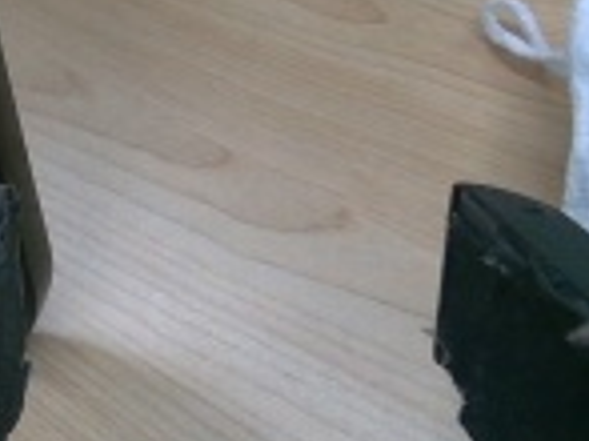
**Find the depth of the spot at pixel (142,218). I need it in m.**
0.211 meters

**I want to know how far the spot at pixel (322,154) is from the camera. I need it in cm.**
21.8 centimeters

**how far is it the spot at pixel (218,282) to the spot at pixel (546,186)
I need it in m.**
0.079 meters

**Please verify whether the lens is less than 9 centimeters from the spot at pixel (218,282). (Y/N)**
N

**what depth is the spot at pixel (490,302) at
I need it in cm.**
9.2 centimeters

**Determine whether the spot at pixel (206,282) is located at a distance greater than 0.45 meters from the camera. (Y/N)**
N

